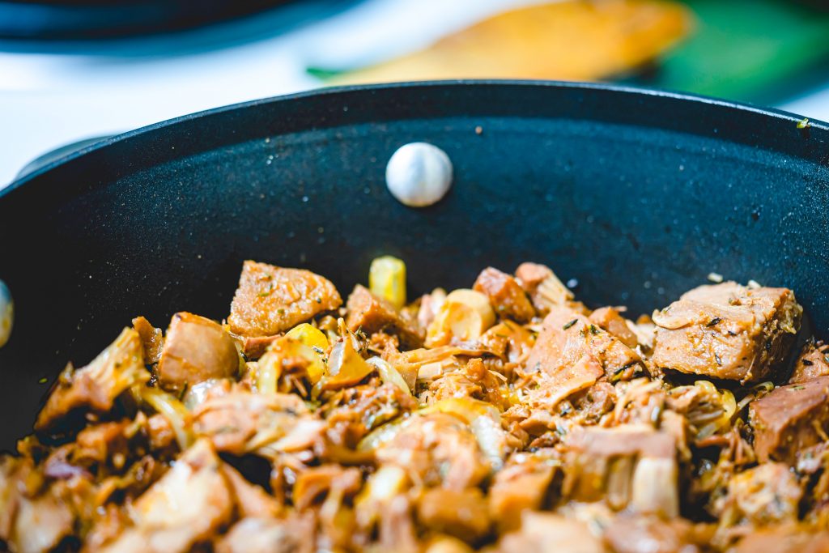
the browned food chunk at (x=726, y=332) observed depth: 6.7 inches
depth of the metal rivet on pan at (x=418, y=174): 7.7 inches
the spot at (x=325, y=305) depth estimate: 7.4 inches
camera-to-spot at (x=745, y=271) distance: 7.4 inches
